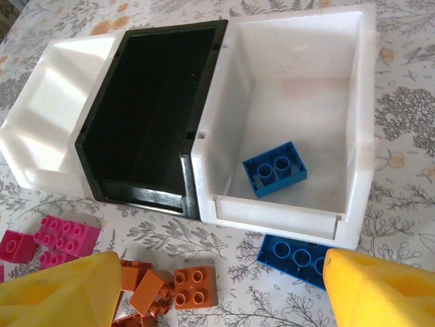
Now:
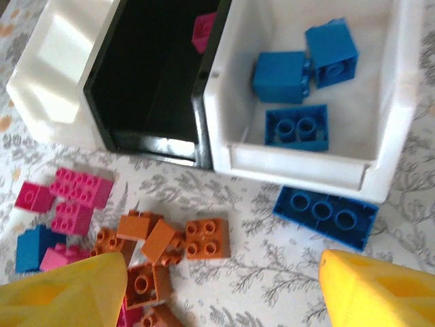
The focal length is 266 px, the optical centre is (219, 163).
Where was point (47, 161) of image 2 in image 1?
[30, 207]
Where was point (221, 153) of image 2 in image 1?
[207, 205]
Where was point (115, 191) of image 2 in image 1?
[101, 238]
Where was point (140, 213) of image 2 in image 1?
[128, 263]
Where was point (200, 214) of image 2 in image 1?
[187, 261]
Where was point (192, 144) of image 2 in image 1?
[180, 196]
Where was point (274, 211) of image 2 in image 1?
[258, 259]
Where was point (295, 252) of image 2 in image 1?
[279, 297]
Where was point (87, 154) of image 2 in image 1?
[73, 201]
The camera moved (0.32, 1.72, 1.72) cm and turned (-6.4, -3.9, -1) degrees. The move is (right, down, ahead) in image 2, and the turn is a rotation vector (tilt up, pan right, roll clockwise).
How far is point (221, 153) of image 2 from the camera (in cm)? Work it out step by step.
Match in image 1: (207, 205)
Lens distortion: small
With the camera's turn undone = (207, 205) rotated by (6.4, 3.9, 1) degrees = (225, 175)
Parallax in y = 175 - 153 = 22 px
Pixels from centre = 175 - 163 = 12 px
Depth = (focal length * move down - pixels from centre * move ahead) / parallax = (266 * 1.72 - 12 * 1.72) / 22 = (457.52 - 20.64) / 22 = 436.88 / 22 = 19.9 cm
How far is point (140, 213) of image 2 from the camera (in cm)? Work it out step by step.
Match in image 1: (128, 263)
Lens distortion: small
With the camera's turn undone = (128, 263) rotated by (6.4, 3.9, 1) degrees = (149, 227)
Parallax in y = 227 - 213 = 14 px
Pixels from centre = 227 - 163 = 64 px
Depth = (focal length * move down - pixels from centre * move ahead) / parallax = (266 * 1.72 - 64 * 1.72) / 14 = (457.52 - 110.08) / 14 = 347.44 / 14 = 24.8 cm
